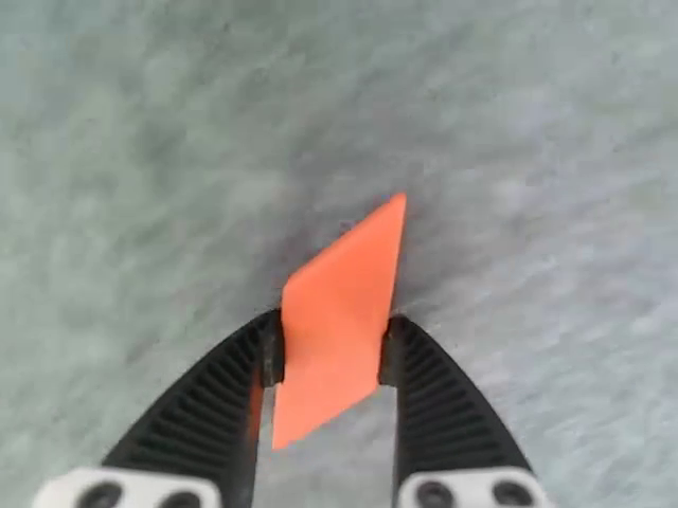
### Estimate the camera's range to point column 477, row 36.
~10.2 centimetres

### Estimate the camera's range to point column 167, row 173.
~11.3 centimetres

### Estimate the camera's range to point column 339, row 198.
~11.4 centimetres

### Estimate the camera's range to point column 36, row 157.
~11.3 centimetres

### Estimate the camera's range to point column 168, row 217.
~11.7 centimetres

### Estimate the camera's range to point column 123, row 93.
~10.8 centimetres

